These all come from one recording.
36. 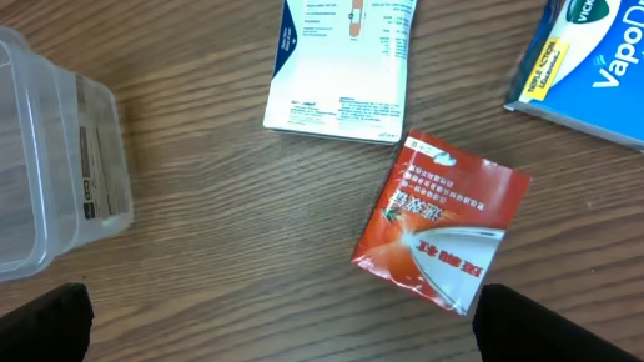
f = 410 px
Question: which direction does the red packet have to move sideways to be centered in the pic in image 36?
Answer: left

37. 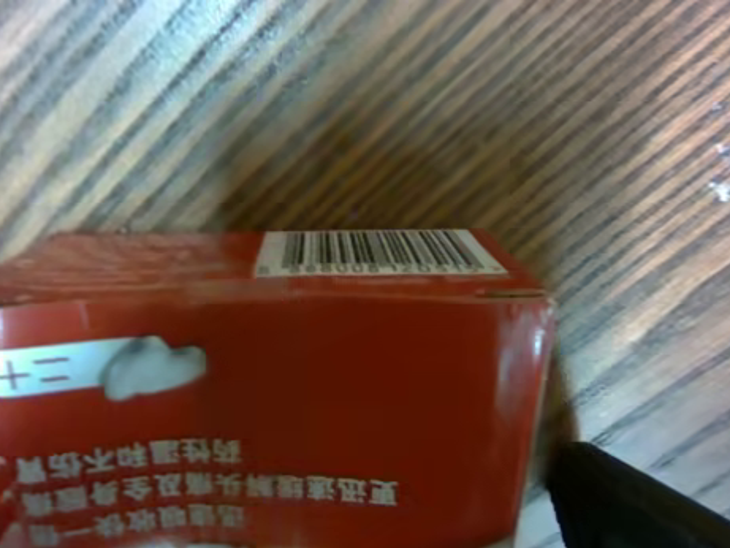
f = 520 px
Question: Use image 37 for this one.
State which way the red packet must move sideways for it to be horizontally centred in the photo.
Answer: right

